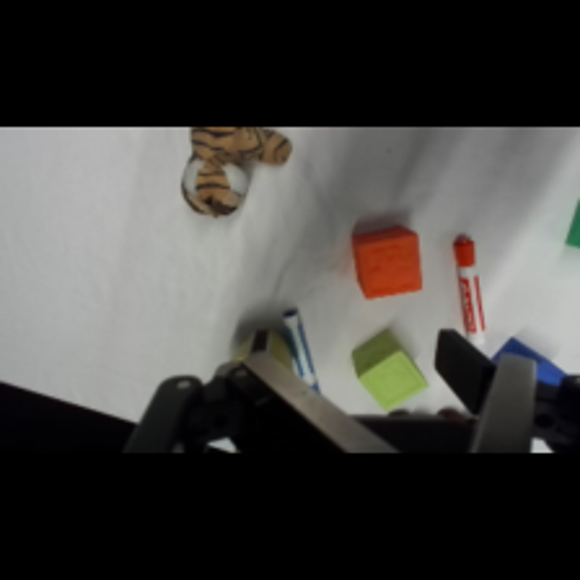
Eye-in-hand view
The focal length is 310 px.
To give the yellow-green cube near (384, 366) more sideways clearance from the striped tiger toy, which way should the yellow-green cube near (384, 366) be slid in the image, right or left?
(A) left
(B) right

(B)

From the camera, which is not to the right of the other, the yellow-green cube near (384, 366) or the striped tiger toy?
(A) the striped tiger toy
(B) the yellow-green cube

(A)

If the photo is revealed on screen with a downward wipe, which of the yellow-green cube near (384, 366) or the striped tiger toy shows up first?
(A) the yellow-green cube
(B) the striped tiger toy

(B)

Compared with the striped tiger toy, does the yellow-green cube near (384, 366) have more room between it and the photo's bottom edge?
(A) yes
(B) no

(B)

